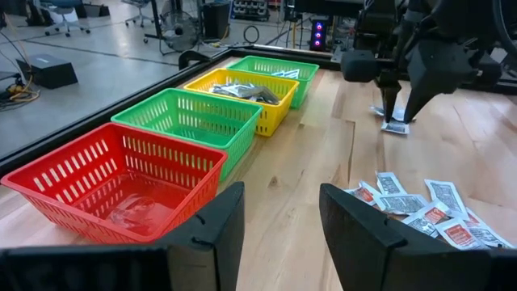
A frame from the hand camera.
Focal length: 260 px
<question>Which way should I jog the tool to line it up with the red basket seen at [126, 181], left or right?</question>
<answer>left</answer>
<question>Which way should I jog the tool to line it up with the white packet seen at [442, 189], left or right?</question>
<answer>right</answer>
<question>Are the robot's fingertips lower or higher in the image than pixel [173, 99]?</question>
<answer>lower</answer>
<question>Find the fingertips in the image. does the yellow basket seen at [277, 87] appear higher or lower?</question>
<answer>higher</answer>
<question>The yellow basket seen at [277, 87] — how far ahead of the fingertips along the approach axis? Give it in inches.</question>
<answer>~15.7 inches</answer>
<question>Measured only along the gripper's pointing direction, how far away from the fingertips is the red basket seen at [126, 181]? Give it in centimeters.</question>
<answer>~18.2 centimeters</answer>
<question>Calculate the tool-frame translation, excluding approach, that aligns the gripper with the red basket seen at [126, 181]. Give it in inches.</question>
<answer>left by 6.8 inches; down by 3.5 inches</answer>
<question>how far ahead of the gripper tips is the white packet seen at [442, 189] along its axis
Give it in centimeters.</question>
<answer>~19.0 centimeters</answer>
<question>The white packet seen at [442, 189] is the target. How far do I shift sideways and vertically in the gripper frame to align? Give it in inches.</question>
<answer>right by 8.5 inches; down by 4.0 inches</answer>
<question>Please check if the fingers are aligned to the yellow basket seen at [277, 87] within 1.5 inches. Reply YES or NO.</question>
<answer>YES</answer>
